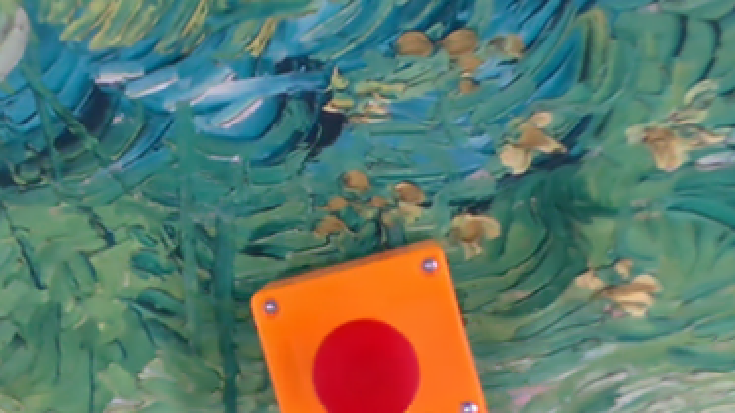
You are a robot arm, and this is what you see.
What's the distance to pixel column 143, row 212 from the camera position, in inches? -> approximately 16.1 in
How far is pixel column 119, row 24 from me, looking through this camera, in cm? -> approximately 40.5 cm
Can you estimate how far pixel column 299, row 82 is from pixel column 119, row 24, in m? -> approximately 0.085 m
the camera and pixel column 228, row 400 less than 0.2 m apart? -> no
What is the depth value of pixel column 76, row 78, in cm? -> approximately 40.6 cm
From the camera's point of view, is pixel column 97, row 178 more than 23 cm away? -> yes
